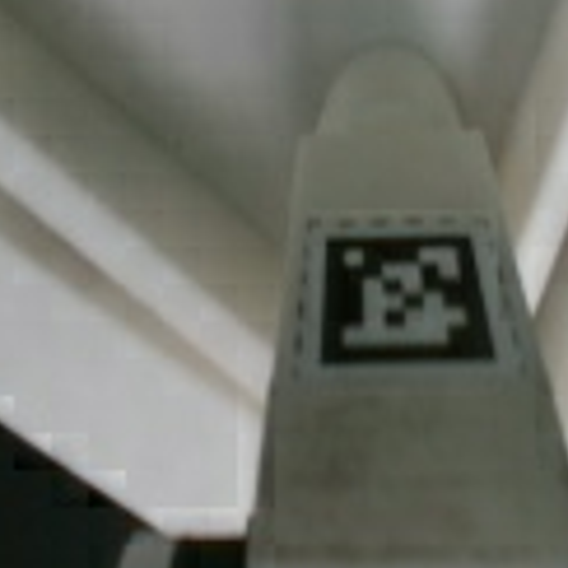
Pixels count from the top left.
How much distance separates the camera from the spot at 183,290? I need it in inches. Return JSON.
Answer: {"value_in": 5.3}
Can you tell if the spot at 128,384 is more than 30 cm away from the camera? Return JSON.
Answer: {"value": false}
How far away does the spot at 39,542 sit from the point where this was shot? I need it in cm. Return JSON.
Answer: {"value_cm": 18.4}
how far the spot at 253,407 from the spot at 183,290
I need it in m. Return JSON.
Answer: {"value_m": 0.018}
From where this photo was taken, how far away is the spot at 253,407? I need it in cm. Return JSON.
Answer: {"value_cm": 13.9}
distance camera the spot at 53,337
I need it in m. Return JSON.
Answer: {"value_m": 0.140}
